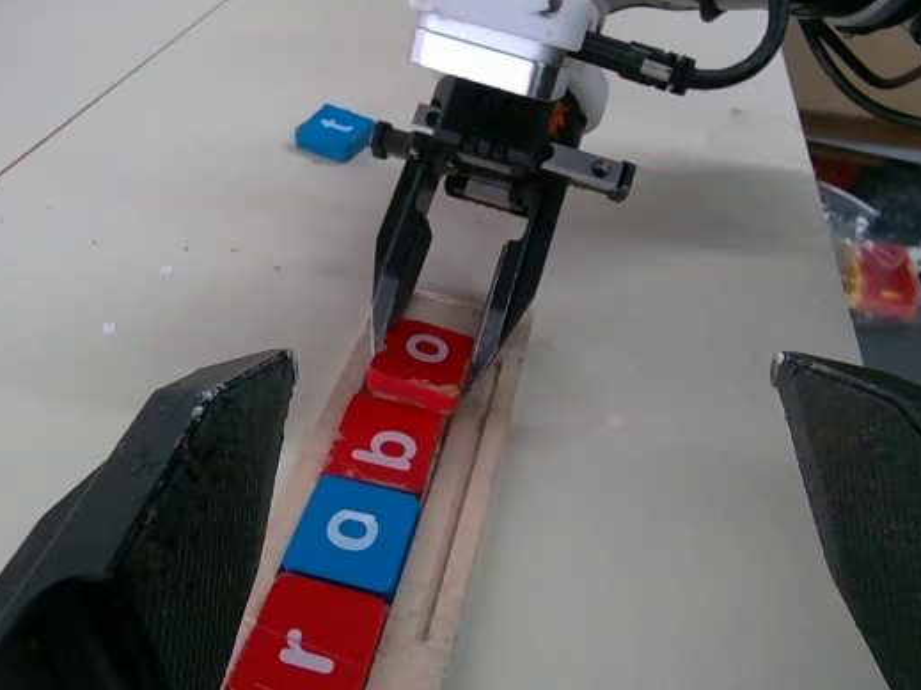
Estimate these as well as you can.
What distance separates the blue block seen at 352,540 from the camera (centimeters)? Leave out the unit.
18.8
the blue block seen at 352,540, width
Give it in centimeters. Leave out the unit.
3.0
